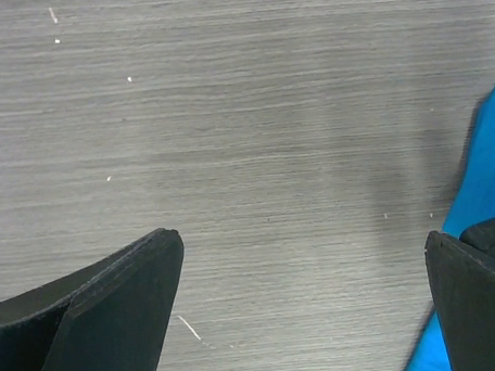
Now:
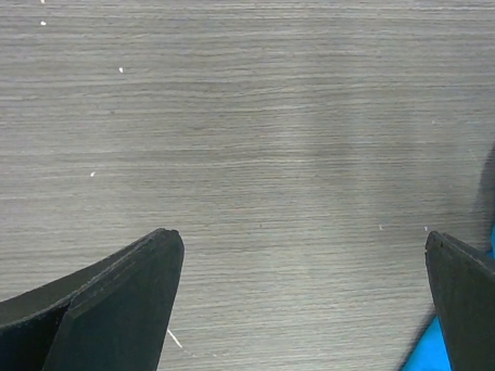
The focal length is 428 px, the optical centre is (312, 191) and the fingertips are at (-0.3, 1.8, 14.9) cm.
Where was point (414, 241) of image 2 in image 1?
[419, 228]
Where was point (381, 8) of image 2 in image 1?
[374, 1]
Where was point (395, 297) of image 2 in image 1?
[404, 283]
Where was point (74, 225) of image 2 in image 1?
[95, 226]
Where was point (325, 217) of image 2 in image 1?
[330, 208]
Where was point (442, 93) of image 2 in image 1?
[439, 81]
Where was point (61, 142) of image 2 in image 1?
[79, 150]
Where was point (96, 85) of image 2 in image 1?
[107, 94]
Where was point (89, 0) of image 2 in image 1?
[97, 16]
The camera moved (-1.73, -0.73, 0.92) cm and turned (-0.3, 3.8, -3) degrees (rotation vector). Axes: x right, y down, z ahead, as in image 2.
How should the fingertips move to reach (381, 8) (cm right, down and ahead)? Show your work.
In image 1: (374, 1)
Lens distortion: small
With the camera's turn undone = (374, 1) rotated by (0.3, -3.8, 3) degrees = (355, 3)
Disparity in x = 355 - 381 = -26 px
Pixels from centre = 355 - 312 = 43 px
Depth = (focal length * move right - pixels from centre * move ahead) / disparity = (428 * (-1.73) - 43 * 0.92) / (-26) = (-740.44 - 39.56) / (-26) = -780 / (-26) = 30.0 cm
Right of the camera = (x - centre x) * depth / focal length = (381 - 312) * 30.0 / 428 = 4.8 cm
Down from the camera = (y - centre y) * depth / focal length = (8 - 191) * 30.0 / 428 = -12.8 cm
Offset = (right, down, depth) - fingertips = (4.8, -12.8, 30.0) - (-0.3, 1.8, 14.9) = (5.1, -14.6, 15.1) cm
Between the fingers? no
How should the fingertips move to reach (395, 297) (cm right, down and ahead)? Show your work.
In image 1: (404, 283)
Lens distortion: small
With the camera's turn undone = (404, 283) rotated by (0.3, -3.8, 3) degrees = (370, 284)
Disparity in x = 370 - 395 = -25 px
Pixels from centre = 370 - 312 = 58 px
Depth = (focal length * move right - pixels from centre * move ahead) / disparity = (428 * (-1.73) - 58 * 0.92) / (-25) = (-740.44 - 53.36) / (-25) = -793.8 / (-25) = 31.8 cm
Right of the camera = (x - centre x) * depth / focal length = (395 - 312) * 31.8 / 428 = 6.2 cm
Down from the camera = (y - centre y) * depth / focal length = (297 - 191) * 31.8 / 428 = 7.9 cm
Offset = (right, down, depth) - fingertips = (6.2, 7.9, 31.8) - (-0.3, 1.8, 14.9) = (6.5, 6.1, 16.9) cm
Between the fingers? no
